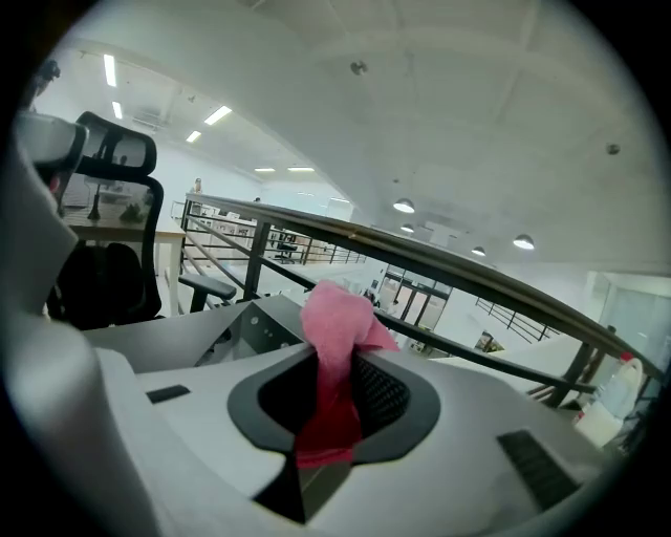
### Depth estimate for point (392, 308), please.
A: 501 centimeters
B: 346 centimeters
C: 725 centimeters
C

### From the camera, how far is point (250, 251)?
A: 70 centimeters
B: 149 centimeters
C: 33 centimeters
A

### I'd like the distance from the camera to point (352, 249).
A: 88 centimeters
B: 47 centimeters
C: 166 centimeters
B

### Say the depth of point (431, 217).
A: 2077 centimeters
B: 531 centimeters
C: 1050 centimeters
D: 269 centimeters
B

